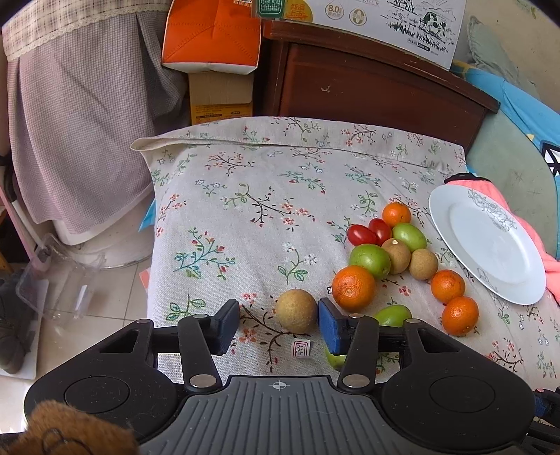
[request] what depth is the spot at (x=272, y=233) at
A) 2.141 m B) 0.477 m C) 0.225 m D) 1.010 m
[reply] C
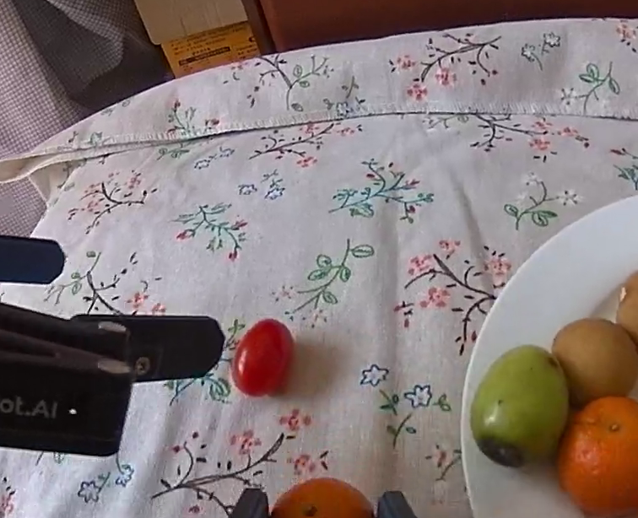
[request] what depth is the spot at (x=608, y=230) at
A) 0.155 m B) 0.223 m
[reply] B
